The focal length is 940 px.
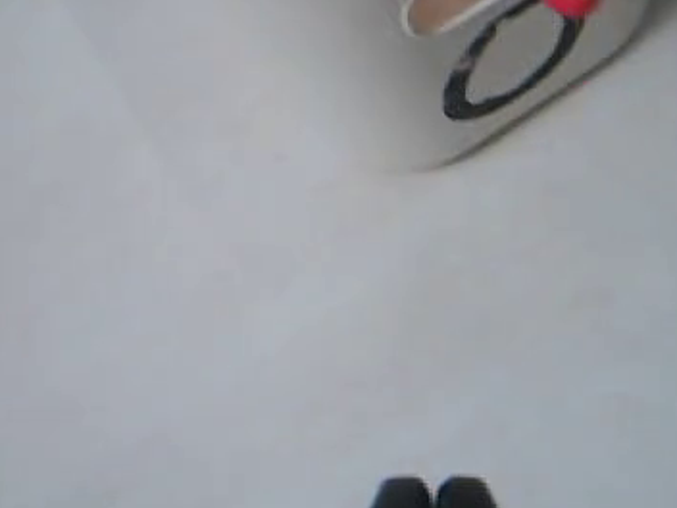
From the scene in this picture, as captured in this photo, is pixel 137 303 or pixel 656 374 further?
pixel 137 303

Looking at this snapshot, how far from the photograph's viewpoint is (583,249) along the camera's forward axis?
37.9cm

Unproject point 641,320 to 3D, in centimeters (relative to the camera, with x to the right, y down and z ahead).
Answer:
(11.8, 2.6, 35.9)

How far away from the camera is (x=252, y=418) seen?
1.291 feet

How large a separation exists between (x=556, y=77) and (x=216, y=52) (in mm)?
179

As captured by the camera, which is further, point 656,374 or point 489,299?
point 489,299

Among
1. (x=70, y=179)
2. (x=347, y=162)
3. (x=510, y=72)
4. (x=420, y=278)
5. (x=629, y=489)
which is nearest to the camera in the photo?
(x=629, y=489)

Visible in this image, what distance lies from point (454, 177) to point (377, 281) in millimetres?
57

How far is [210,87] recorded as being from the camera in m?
0.47

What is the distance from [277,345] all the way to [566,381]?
0.12 meters

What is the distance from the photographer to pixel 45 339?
0.44 meters

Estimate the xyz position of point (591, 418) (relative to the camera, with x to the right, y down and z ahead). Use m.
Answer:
(0.096, 0.062, 0.350)

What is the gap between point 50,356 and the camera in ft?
1.43

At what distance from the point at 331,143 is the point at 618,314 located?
0.509 ft

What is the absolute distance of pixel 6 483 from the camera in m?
0.42

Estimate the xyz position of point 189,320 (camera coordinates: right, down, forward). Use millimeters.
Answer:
(-65, 29, 423)

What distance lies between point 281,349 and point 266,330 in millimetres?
12

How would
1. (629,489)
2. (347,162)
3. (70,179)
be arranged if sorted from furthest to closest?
(70,179) > (347,162) > (629,489)

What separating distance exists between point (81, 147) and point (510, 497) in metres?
0.27

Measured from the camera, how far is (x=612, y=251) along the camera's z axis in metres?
0.37

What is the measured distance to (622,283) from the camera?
1.205 ft

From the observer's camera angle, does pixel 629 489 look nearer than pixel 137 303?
Yes

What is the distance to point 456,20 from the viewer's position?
321mm
